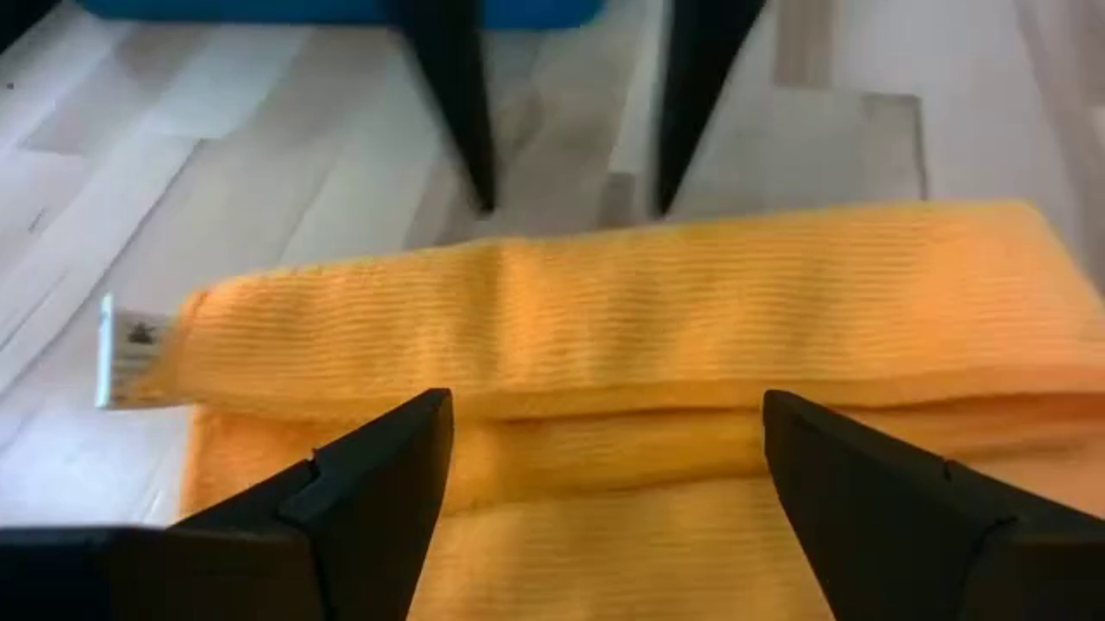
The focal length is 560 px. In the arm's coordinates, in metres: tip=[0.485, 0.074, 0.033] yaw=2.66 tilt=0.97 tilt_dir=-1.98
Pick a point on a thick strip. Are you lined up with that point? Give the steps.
Thick strip: at (603, 319)
Going straight down, the gripper lands at: (608, 413)
Gap right in the picture ~ 0.000 m
Gap up in the picture ~ 0.020 m
Picture right, in the arm's axes = (cos(yaw), sin(yaw)) = (cos(2.66), sin(2.66)) = (-0.886, 0.463)
Picture up, in the arm's axes = (-sin(yaw), cos(yaw)) = (-0.463, -0.886)
Move = gap right * picture right + gap up * picture up = 0.000 * (-0.886, 0.463) + 0.020 * (-0.463, -0.886) = (-0.009, -0.018) m
Goal = tip + move = (0.485, 0.074) + (-0.009, -0.018) = (0.476, 0.056) m
Distance to move = sqrt((-0.009)**2 + (-0.018)**2) = 0.02012 m
Lined up (within 0.02 m)? 0.02012 >= 0.02, so no
